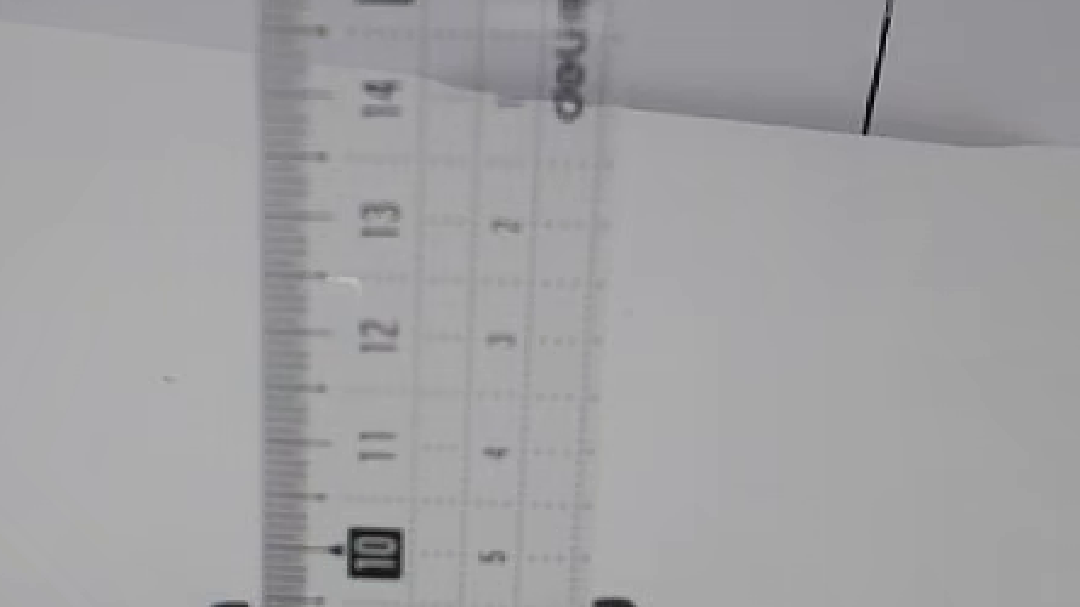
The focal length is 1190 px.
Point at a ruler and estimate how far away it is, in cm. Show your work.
Position in the image: (433, 336)
Endpoints: (264, 391), (596, 400)
Size in pixels = √((596 - 264)² + (400 - 391)²) = 332 px
Actual size ≈ 3.1 cm
Depth = focal length × actual size / size in pixels = 1190 × 3.1 / 332 = 11.1 cm
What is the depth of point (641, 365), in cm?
47.5
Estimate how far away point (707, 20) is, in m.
0.731
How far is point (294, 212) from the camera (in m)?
0.106
